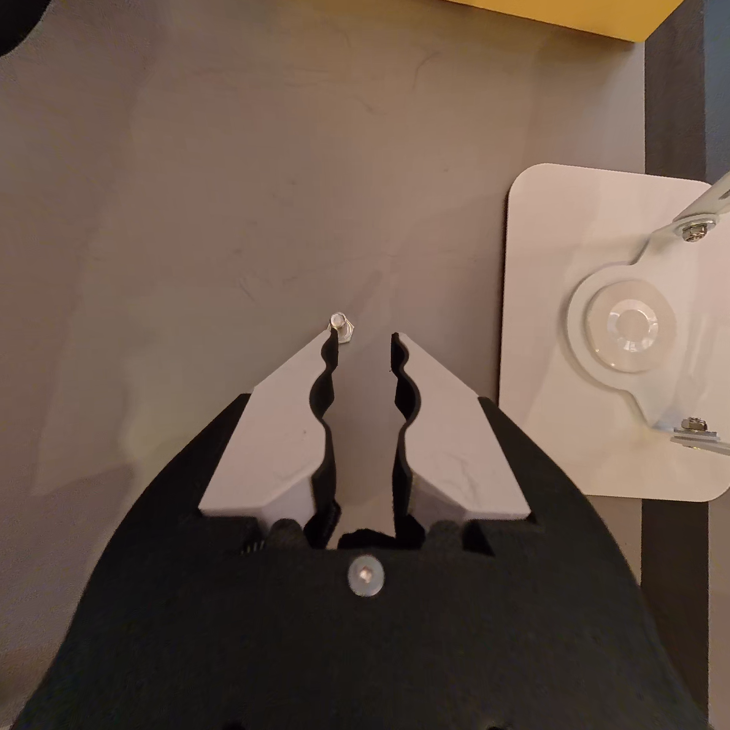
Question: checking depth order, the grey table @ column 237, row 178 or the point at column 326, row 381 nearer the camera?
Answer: the point at column 326, row 381

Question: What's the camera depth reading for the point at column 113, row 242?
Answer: about 7.9 inches

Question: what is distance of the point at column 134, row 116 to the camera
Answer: about 8.2 inches

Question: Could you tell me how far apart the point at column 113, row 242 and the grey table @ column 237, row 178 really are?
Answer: about 3.6 inches

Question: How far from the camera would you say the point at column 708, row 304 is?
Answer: about 8.5 inches

